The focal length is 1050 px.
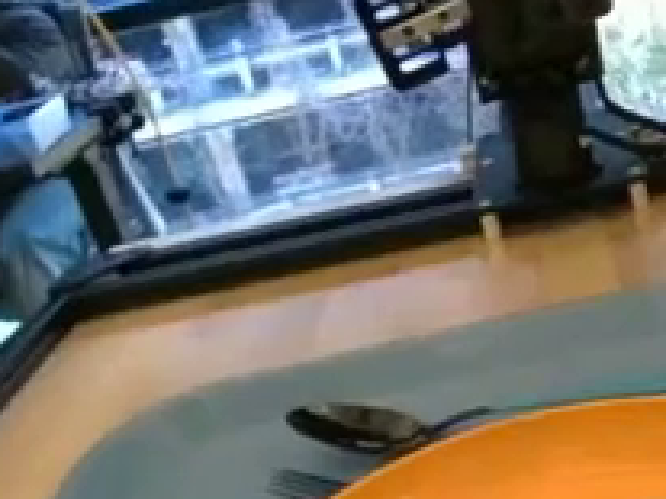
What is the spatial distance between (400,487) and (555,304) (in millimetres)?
197

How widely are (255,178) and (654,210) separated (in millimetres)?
2697

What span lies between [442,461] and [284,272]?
0.41 m

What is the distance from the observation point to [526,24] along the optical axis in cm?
56.6

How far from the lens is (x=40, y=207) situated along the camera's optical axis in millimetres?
2481

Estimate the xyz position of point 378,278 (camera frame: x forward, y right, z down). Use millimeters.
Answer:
(748, 33, 20)

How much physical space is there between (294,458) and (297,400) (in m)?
0.06

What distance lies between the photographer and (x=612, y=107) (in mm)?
767

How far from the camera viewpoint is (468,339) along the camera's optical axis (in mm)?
560

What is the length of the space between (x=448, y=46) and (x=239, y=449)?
245mm

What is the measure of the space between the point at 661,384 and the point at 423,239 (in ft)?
1.07

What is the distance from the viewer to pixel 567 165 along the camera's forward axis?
0.74 meters

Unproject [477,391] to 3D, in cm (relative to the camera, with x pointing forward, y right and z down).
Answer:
(52.8, 7.3, 7.1)

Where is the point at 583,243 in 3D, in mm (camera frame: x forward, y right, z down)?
(697, 169, -6)

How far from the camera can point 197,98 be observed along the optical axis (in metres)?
3.33

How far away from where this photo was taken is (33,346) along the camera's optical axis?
777mm

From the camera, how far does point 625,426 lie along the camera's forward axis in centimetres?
39.5

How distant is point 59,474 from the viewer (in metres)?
0.59
